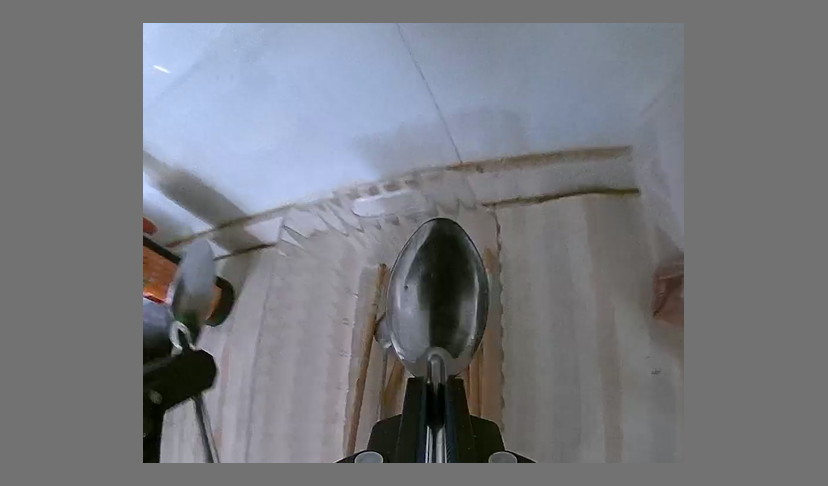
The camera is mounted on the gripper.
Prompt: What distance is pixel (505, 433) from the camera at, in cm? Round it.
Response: 23

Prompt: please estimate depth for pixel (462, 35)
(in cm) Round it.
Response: 19

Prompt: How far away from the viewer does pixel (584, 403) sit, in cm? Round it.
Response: 22

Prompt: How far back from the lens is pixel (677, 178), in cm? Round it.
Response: 17

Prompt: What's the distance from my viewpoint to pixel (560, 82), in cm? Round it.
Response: 21

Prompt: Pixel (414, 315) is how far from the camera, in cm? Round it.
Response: 12

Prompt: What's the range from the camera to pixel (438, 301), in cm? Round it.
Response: 12

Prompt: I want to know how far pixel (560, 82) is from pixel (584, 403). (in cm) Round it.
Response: 22

